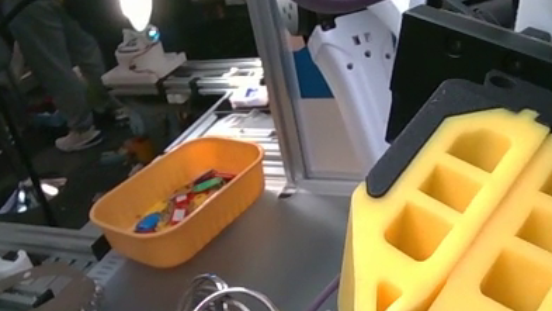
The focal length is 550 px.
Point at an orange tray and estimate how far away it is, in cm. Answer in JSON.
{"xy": [169, 246], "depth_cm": 68.8}
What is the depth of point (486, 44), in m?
0.133
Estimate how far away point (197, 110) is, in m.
1.290
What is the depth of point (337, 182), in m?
0.813
